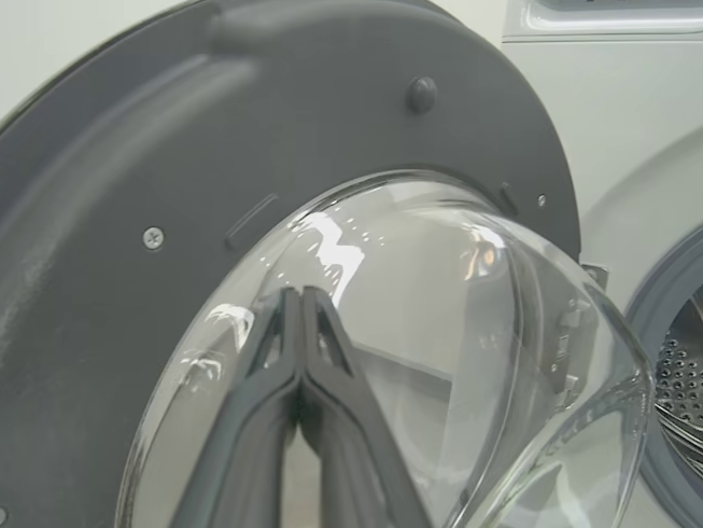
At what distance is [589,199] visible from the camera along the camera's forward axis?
42.1cm

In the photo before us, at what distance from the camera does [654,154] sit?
15.45 inches

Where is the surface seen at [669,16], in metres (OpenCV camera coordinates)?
(0.226, -0.176, 0.387)

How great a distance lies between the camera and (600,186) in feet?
1.36

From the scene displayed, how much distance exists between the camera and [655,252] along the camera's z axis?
42.6cm

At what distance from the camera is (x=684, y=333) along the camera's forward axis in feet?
1.51

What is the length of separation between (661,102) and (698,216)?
3.40 inches

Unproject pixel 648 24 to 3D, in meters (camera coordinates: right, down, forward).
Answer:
(0.214, -0.173, 0.393)

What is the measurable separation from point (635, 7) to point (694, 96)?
81mm

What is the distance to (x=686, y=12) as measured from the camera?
0.38 m

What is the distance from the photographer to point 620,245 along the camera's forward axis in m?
0.44

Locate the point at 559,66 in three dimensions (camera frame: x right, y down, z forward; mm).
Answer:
(160, -154, 421)

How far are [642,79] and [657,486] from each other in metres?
0.33

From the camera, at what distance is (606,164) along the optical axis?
0.41m

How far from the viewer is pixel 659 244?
423 mm
